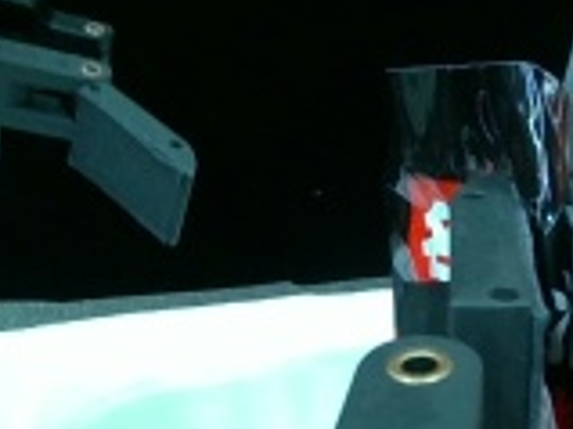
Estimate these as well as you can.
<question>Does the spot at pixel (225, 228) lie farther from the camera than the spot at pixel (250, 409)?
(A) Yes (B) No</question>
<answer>(A) Yes</answer>
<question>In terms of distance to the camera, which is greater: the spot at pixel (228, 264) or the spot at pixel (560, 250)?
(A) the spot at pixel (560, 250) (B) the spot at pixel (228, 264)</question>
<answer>(B) the spot at pixel (228, 264)</answer>
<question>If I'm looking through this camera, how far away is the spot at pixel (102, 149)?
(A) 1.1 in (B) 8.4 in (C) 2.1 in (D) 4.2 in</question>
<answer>(B) 8.4 in</answer>
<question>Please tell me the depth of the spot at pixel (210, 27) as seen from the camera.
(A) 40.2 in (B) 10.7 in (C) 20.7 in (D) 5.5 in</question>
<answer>(A) 40.2 in</answer>
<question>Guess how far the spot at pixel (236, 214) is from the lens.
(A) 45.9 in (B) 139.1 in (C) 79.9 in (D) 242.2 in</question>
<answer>(A) 45.9 in</answer>
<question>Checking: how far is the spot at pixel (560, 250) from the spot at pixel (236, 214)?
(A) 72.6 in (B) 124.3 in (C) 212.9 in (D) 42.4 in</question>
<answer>(D) 42.4 in</answer>
